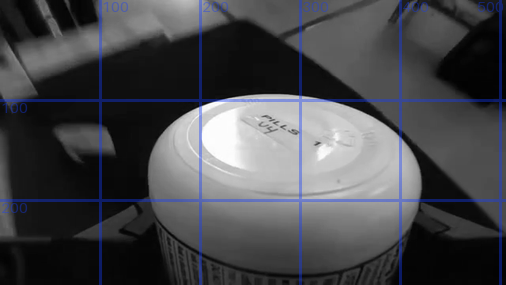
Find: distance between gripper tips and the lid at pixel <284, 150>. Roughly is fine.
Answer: 0.05 m
